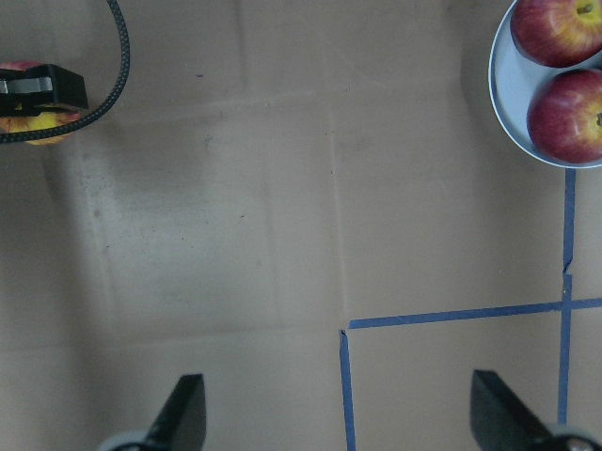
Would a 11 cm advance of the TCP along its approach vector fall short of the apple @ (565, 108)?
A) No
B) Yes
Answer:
B) Yes
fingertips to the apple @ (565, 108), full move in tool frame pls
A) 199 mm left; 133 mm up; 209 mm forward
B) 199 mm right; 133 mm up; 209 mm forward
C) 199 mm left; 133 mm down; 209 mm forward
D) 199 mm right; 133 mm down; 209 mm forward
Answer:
B) 199 mm right; 133 mm up; 209 mm forward
